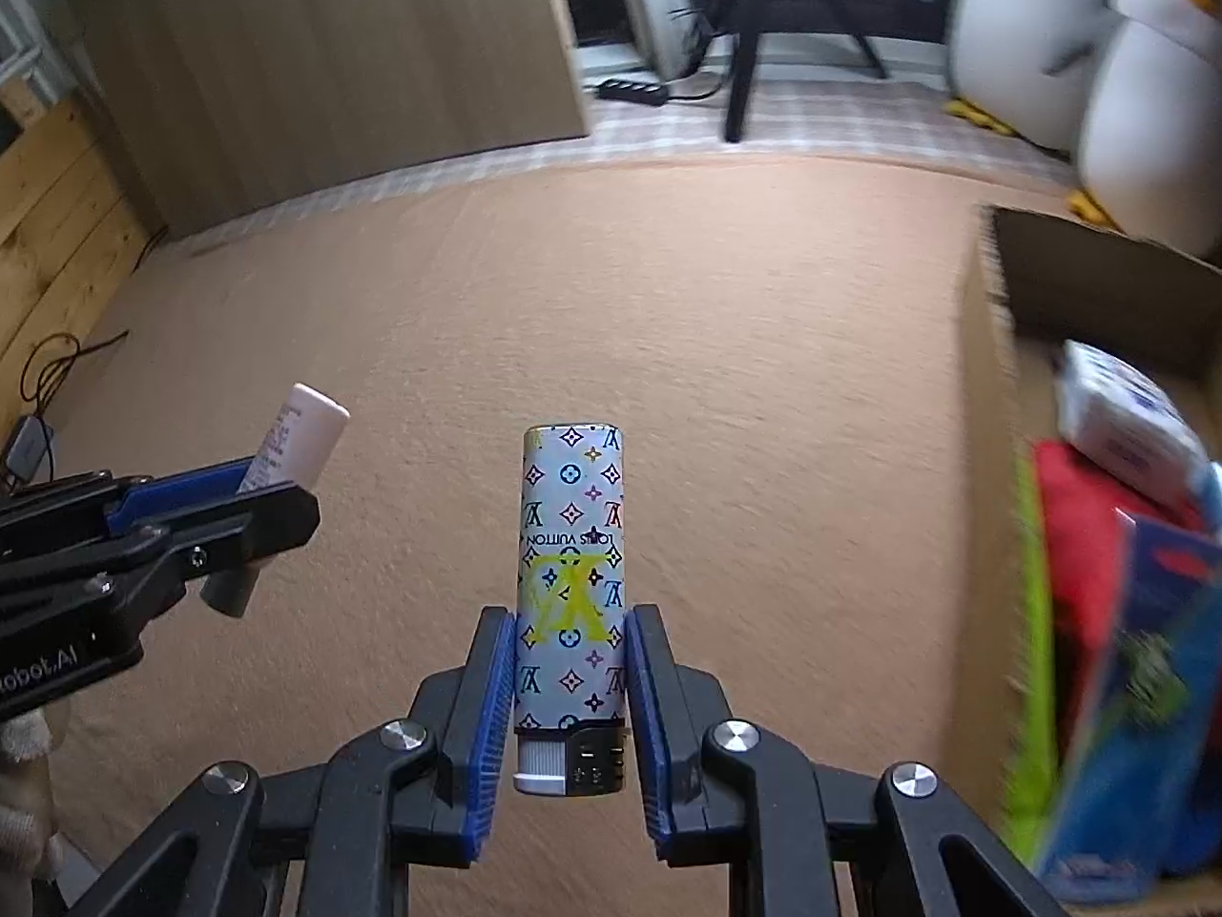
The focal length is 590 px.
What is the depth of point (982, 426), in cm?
18.3
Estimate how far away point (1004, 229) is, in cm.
19.0
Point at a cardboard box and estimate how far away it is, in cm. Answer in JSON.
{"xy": [1044, 281], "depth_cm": 19.7}
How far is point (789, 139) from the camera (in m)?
0.349
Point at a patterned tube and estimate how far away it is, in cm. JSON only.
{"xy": [572, 467], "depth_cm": 12.6}
